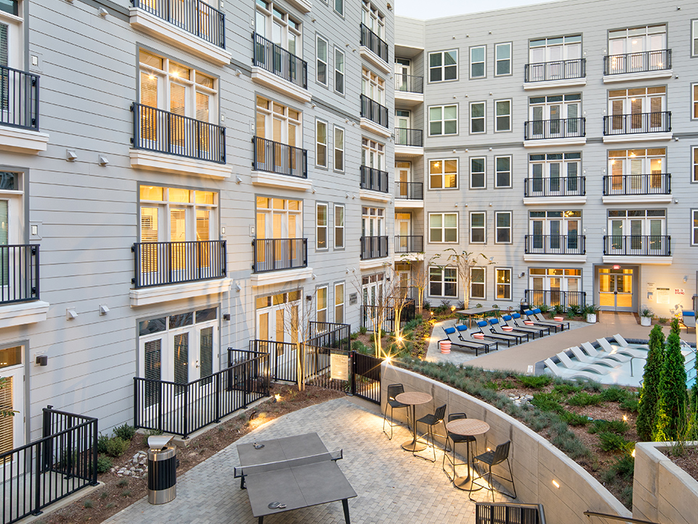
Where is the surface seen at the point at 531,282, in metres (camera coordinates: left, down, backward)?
(-10.92, 1.24, -31.30)

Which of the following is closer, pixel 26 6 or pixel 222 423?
pixel 26 6

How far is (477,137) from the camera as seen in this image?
3299 centimetres

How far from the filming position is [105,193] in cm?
1291

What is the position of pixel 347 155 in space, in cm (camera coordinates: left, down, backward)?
(-1, -469, -2437)

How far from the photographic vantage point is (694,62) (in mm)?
27817

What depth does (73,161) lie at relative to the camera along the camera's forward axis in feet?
39.8

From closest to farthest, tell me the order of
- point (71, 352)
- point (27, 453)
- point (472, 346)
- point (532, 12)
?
1. point (27, 453)
2. point (71, 352)
3. point (472, 346)
4. point (532, 12)

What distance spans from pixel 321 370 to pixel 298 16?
12917 mm

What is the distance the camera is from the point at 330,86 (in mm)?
23042

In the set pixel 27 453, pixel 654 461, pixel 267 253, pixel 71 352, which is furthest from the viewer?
pixel 267 253

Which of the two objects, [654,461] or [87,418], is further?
[87,418]

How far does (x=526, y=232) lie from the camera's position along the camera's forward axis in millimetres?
31445

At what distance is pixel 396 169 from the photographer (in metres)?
35.3

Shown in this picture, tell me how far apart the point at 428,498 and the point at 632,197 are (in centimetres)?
2456

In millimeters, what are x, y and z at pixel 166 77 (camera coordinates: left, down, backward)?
(4648, -4725, -14759)

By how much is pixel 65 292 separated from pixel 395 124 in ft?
80.3

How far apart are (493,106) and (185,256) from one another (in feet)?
78.2

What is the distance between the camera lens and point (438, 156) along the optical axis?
34.2m

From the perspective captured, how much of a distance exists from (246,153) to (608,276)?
73.2 feet

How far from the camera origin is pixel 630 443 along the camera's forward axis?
9.22 metres

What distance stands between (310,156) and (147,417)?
1169cm

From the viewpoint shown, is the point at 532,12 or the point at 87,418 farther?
the point at 532,12
